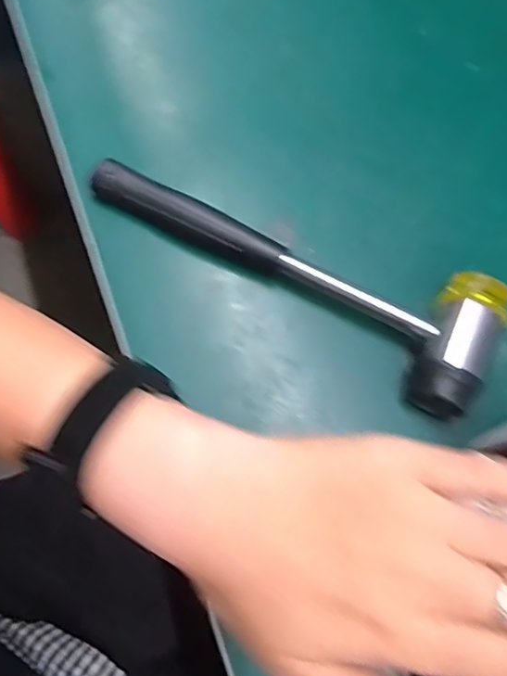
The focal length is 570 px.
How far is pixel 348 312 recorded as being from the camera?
1.121 feet

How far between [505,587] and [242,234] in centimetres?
22.6

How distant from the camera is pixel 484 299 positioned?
0.33 metres

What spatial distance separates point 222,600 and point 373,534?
0.187 ft

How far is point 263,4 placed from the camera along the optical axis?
442 millimetres

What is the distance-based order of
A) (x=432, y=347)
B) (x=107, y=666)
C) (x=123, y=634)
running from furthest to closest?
(x=123, y=634)
(x=107, y=666)
(x=432, y=347)

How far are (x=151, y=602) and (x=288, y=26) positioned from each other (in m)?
0.45

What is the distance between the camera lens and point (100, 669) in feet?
1.16

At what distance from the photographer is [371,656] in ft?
0.65

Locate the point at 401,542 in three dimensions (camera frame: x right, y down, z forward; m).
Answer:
(0.049, 0.068, 0.203)

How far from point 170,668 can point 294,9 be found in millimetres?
514

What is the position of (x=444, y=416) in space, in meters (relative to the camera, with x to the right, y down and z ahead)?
(0.103, 0.042, 0.327)

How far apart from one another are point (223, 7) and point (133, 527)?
406 millimetres

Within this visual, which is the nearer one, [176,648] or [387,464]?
[387,464]

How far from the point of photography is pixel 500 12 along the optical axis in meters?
0.44

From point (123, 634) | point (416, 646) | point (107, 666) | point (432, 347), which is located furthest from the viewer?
point (123, 634)

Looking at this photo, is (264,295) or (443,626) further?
(264,295)

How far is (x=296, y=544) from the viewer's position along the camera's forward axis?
20.1 centimetres

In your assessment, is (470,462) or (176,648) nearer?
(470,462)

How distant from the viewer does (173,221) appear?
1.156ft

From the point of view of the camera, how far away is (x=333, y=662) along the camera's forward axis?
8.13 inches

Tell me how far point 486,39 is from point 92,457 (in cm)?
42.5

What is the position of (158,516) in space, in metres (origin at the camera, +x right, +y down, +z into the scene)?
(-0.033, 0.061, 0.200)
